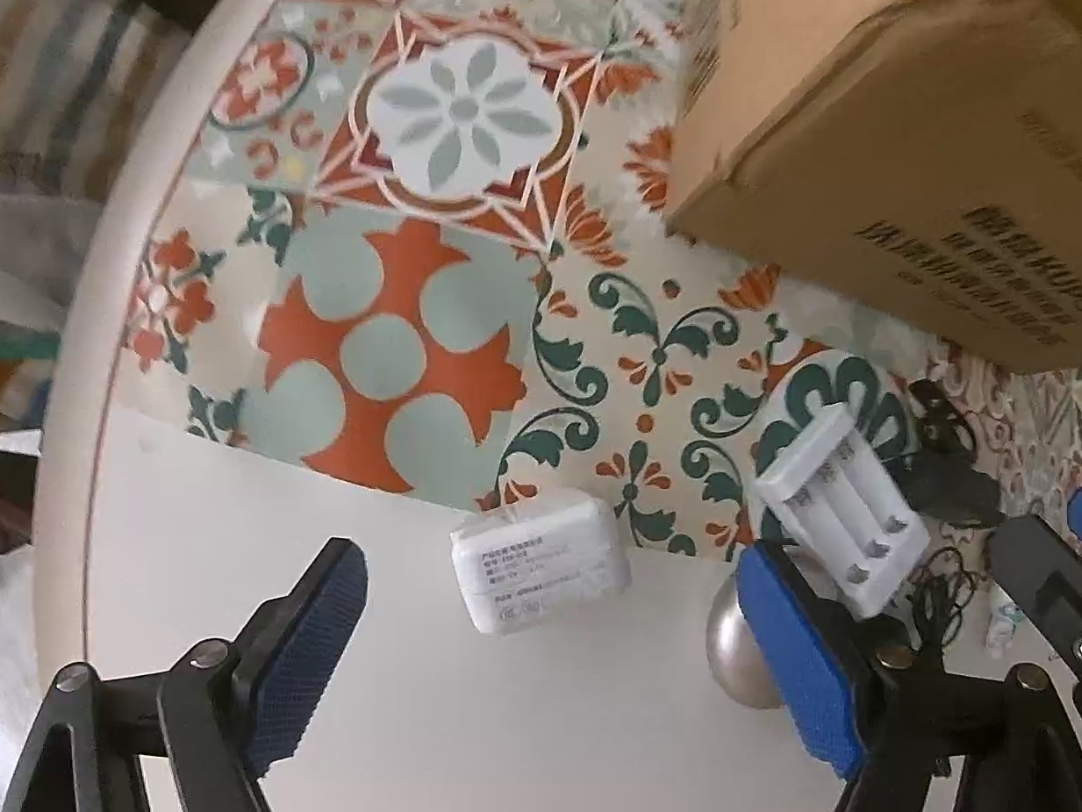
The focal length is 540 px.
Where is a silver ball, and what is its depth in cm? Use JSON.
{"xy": [734, 648], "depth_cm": 16.2}
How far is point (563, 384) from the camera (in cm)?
18.1
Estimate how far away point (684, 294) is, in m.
0.19
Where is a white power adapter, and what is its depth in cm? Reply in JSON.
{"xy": [541, 564], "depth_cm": 13.0}
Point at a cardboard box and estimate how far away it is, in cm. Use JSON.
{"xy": [953, 112], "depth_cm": 8.1}
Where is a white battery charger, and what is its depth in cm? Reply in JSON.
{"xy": [843, 507], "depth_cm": 18.5}
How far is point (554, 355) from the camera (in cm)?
18.2
